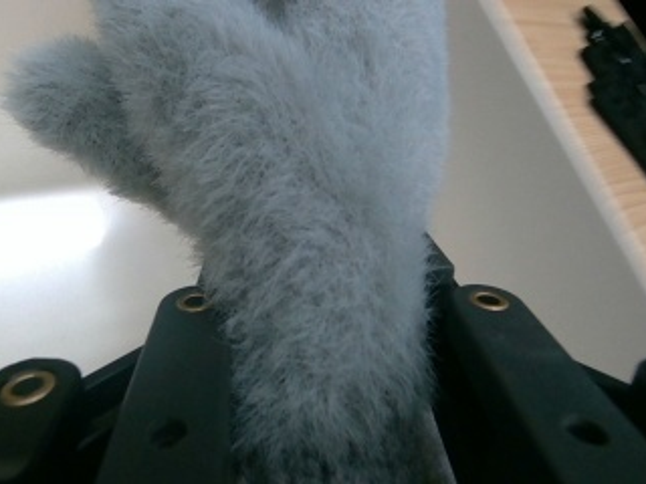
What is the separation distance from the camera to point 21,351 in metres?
0.174

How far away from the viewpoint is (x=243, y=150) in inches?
2.85

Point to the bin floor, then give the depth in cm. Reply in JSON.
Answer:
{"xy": [29, 293], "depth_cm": 18.3}

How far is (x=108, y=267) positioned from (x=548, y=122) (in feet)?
1.340

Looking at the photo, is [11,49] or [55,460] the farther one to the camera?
[11,49]

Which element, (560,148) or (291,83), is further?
(560,148)

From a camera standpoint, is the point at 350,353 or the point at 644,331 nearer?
the point at 350,353

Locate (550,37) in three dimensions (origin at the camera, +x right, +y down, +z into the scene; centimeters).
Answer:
(24.7, -22.4, 49.8)

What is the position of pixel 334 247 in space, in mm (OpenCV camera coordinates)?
(2, 1, 72)

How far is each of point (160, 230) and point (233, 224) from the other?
16.3 centimetres

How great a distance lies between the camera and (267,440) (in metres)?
0.067

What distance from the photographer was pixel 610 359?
1.110 ft

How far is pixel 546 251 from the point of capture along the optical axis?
0.355m

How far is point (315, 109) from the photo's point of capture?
0.075 m

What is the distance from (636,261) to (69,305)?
442mm

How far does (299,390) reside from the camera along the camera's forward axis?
68 mm

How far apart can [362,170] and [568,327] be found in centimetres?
31.7

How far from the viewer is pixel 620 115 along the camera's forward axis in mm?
465
